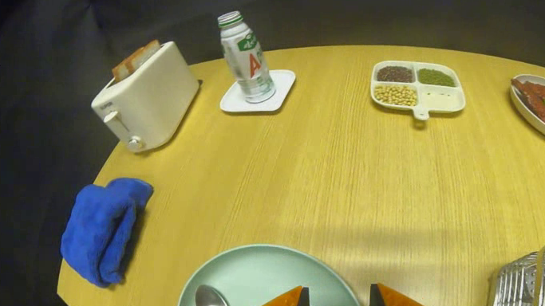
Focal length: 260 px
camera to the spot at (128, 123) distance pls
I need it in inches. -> 16.8
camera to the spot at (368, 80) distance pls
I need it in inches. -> 18.3
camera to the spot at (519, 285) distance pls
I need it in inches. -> 5.2
